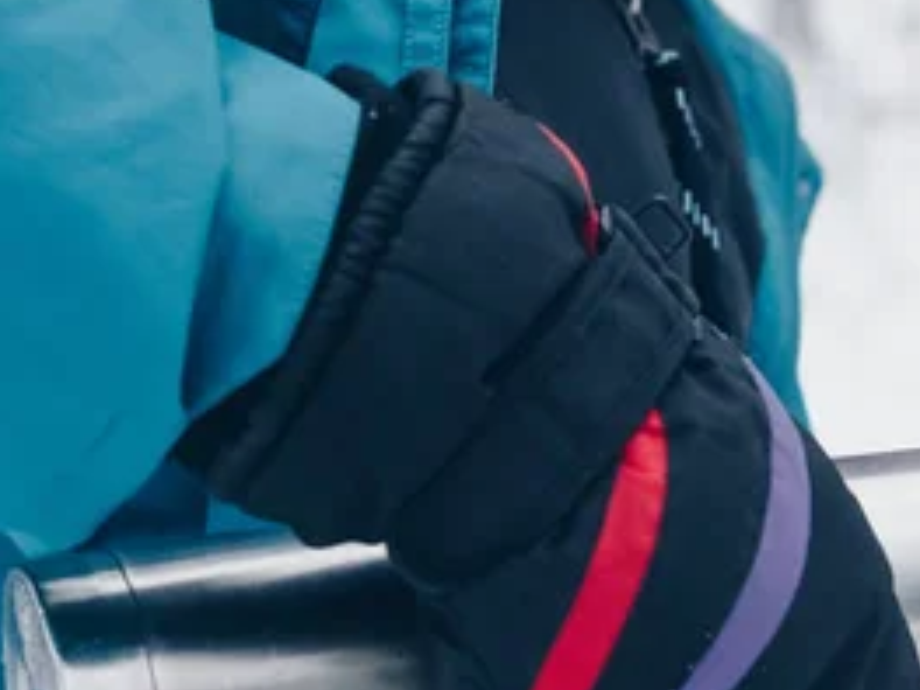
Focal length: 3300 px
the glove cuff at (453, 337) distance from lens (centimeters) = 64
